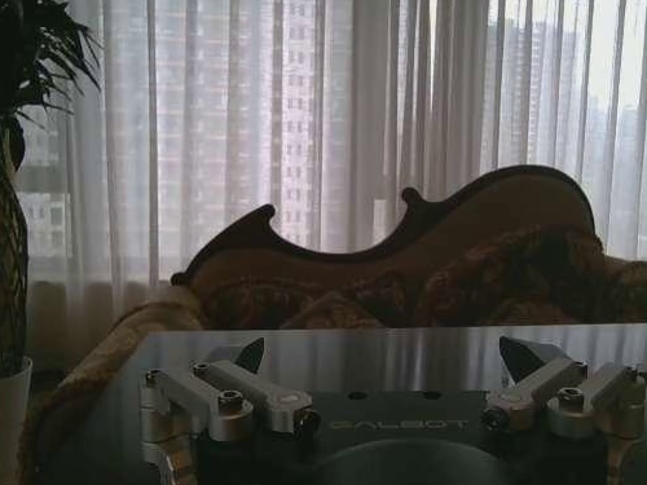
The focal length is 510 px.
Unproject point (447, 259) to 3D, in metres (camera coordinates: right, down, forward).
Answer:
(0.461, 0.062, 1.884)

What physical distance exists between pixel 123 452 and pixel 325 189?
2157mm

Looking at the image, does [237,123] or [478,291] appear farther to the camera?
[237,123]

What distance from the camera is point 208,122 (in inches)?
94.77

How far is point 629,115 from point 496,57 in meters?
0.822

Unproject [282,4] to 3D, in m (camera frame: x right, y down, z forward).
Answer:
(-0.191, -1.118, 2.373)

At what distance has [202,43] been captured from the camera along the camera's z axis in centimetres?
235.8

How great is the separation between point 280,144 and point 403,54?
2.468 feet

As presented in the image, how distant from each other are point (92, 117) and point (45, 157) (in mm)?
283

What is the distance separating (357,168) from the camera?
8.256ft

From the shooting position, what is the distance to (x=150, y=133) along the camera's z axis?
2.378m

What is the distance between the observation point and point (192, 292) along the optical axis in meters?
1.786

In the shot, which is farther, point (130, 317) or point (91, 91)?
point (91, 91)

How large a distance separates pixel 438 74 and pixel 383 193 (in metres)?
0.660

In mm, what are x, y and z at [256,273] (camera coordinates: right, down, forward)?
(-236, 110, 1843)

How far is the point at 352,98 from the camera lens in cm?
246.5

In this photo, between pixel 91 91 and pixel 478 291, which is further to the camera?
pixel 91 91

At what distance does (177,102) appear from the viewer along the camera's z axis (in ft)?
7.810

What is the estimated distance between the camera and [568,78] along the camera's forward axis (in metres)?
2.595

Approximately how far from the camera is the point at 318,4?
2.385 metres

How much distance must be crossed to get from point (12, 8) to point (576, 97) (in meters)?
2.500
